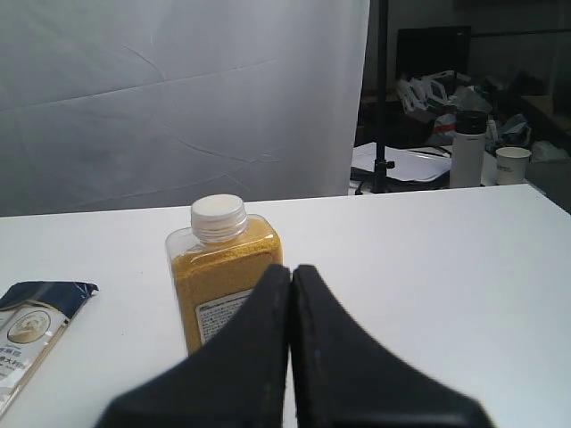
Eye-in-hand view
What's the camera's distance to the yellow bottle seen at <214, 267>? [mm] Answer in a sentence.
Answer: Along the camera's viewing axis, the yellow bottle seen at <214, 267> is 319 mm out.
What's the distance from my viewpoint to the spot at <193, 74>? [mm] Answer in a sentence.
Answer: Along the camera's viewing axis, the spot at <193, 74> is 975 mm out.
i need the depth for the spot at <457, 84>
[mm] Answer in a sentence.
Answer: Along the camera's viewing axis, the spot at <457, 84> is 3821 mm out.
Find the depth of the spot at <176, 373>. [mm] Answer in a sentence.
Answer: The camera sees the spot at <176, 373> at a depth of 65 mm.
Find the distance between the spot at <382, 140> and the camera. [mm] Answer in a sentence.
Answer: The spot at <382, 140> sits 1087 mm from the camera.
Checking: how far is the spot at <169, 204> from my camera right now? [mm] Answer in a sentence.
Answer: The distance from the camera to the spot at <169, 204> comes out to 1095 mm.
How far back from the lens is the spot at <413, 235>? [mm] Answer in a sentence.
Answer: From the lens, the spot at <413, 235> is about 578 mm away.
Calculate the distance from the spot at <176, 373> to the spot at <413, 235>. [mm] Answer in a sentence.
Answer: distance from the spot at <176, 373> to the spot at <413, 235> is roughly 546 mm
